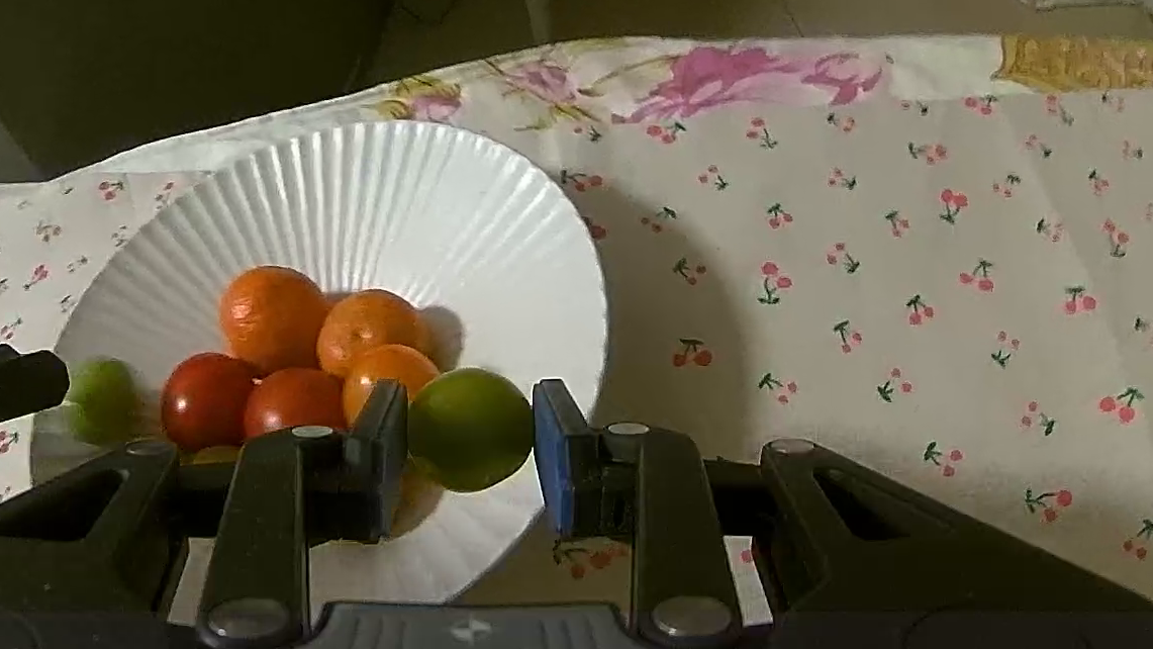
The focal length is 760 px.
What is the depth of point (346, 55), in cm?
93.1
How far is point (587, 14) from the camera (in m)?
1.032
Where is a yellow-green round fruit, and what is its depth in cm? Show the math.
Position in the image: (471, 432)
Opposite edges: (470, 369), (470, 491)
Size in the image = 491 - 369 = 122 px
True size ≈ 2.3 cm
Depth = focal length · true size / size in the image = 760 · 2.3 / 122 = 14.3 cm
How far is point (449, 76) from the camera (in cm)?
39.6
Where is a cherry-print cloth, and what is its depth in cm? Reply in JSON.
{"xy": [1016, 300], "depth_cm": 22.0}
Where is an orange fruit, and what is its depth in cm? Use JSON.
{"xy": [269, 313], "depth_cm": 25.1}
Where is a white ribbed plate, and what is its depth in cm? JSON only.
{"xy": [431, 213], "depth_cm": 28.3}
